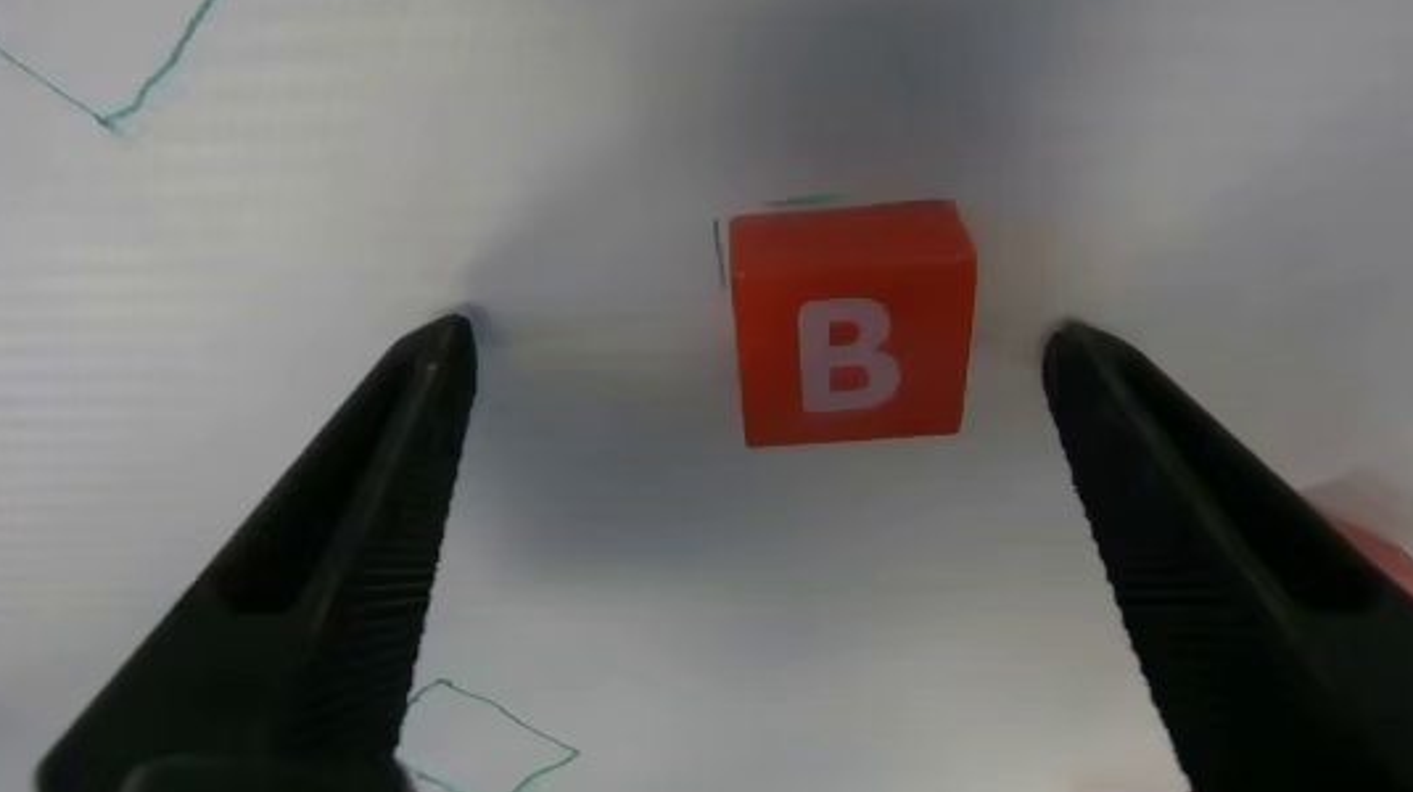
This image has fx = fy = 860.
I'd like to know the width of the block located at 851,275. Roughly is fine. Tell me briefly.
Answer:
3 centimetres
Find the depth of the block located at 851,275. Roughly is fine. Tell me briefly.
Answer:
Roughly 10 centimetres from the viewpoint.
